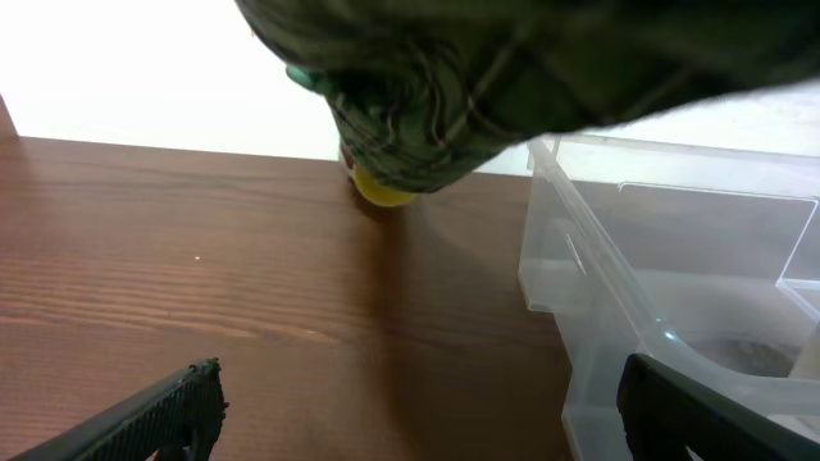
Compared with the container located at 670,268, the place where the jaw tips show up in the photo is lower.
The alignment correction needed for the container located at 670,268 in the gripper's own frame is 26.1 cm to the right and 14.5 cm down.
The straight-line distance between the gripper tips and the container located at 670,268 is 41.6 cm.
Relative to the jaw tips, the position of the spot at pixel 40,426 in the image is lower.
